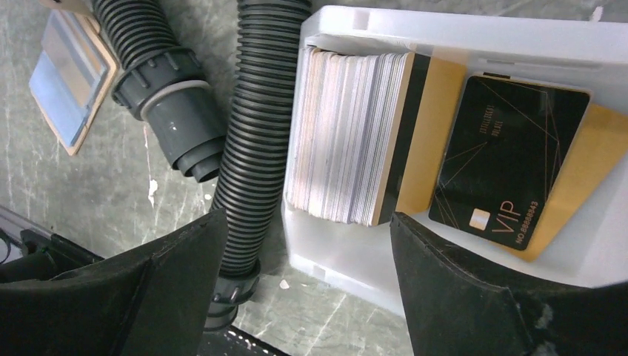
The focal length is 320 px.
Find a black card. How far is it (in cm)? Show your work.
Location: (520, 118)
Edge pixels: (478, 235), (530, 84)
Span in the image = sqrt((530 - 478)^2 + (235 - 84)^2) = 160 px
Actual span: about 8.0 cm
Distance = focal length * actual span / span in the image = 320 * 8.0 / 160 = 16.0 cm
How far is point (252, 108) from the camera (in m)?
0.198
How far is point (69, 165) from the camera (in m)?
0.412
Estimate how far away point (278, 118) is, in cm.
20.1
